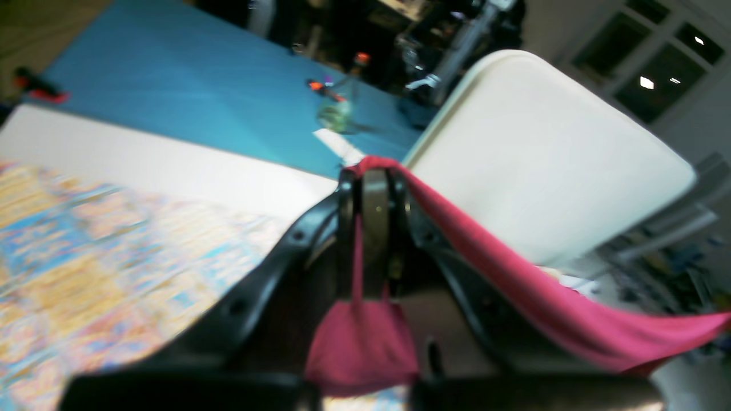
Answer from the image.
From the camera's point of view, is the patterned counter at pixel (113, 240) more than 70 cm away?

Nope.

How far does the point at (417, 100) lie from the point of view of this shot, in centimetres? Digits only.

138.9

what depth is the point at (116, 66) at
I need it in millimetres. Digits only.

711

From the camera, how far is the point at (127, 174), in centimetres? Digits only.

54.2

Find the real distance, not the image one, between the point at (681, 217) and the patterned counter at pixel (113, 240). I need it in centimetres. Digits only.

182.6

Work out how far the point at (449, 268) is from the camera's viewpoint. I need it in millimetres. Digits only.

73

